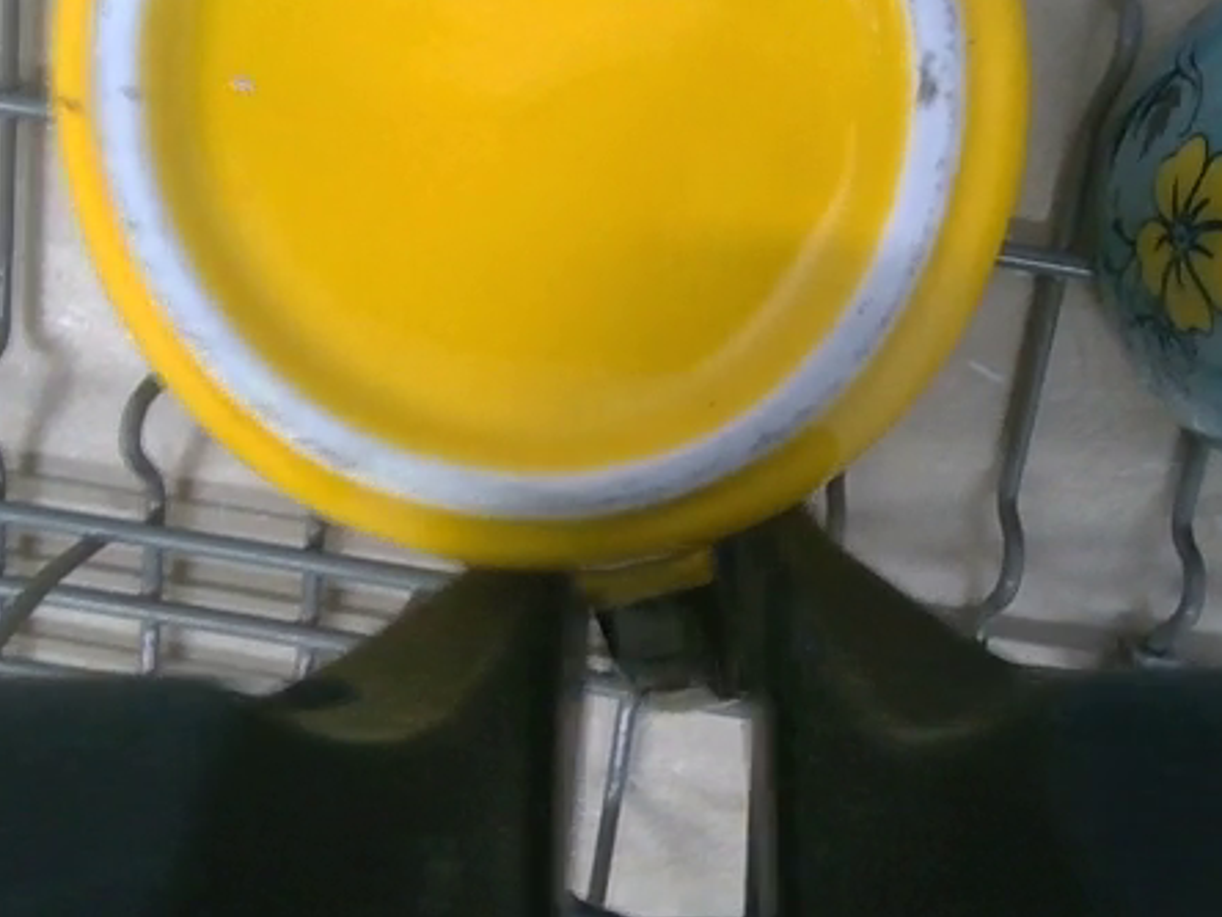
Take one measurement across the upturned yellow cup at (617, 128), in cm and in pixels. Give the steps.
Physical span ≈ 8.1 cm
Endpoints: (56, 128), (1022, 128)
Span in the image = 1022 − 56 = 966 px
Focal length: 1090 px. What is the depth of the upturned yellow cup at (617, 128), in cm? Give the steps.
Depth = focal length × physical span / span in the image = 1090 × 8.1 / 966 = 9.1 cm
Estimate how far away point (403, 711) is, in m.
0.067
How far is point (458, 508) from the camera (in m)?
0.095
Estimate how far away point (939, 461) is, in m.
0.183
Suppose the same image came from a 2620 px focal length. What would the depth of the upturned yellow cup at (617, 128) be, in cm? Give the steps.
Depth = focal length × physical span / span in the image = 2620 × 8.1 / 966 = 22.0 cm
